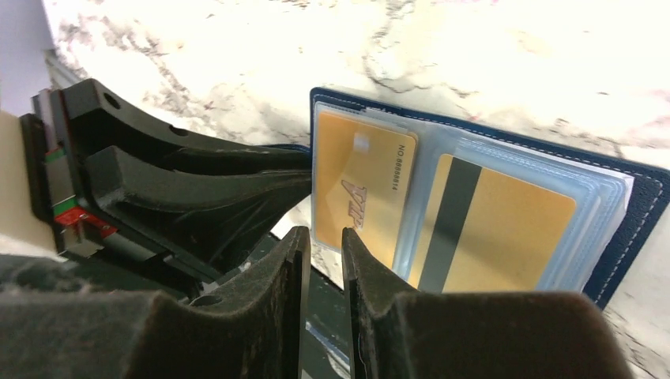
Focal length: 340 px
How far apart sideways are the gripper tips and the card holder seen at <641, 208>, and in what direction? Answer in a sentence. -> The lateral offset of the card holder seen at <641, 208> from the gripper fingertips is 0.113 metres to the right.
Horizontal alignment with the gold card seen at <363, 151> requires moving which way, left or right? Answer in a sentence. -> To grasp the gold card seen at <363, 151>, the jaws have to slide right.
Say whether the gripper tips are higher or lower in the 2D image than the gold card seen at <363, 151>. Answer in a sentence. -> In the 2D image, the gripper tips appear lower than the gold card seen at <363, 151>.
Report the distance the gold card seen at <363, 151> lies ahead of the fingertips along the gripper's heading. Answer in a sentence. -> The gripper's remaining advance to be level with the gold card seen at <363, 151> is 0.048 metres.
